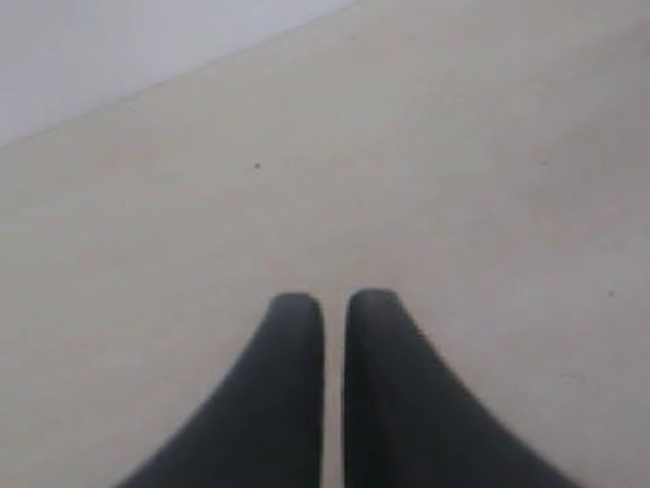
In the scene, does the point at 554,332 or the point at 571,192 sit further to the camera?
the point at 571,192

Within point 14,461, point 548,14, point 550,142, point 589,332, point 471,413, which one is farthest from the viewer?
point 548,14

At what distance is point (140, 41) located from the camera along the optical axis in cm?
65.8

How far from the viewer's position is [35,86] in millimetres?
659

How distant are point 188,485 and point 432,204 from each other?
388 millimetres

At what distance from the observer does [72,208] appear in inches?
22.73

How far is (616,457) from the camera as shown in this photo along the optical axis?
325 mm

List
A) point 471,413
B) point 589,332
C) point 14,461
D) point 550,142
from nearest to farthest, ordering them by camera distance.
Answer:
point 471,413 → point 589,332 → point 14,461 → point 550,142

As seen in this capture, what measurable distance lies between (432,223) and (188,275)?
0.129 meters

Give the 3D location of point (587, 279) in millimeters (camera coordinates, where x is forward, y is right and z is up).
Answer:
(389, 108, -14)

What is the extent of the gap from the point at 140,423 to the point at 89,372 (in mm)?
52

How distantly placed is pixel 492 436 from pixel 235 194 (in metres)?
0.447

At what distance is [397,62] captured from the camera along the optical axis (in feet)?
1.913

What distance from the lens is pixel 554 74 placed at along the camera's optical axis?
0.515m

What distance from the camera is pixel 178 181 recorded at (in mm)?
560

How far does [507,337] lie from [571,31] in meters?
0.241

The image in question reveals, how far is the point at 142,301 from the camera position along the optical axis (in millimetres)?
479

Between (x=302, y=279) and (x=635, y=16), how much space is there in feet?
0.840

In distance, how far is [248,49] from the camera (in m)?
0.673

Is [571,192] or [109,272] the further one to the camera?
[109,272]

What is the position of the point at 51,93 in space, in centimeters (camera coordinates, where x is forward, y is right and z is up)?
(66.5, -19.7, 10.8)

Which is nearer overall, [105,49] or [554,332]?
[554,332]

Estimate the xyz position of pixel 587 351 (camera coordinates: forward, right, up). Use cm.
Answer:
(36.2, 10.0, -4.0)
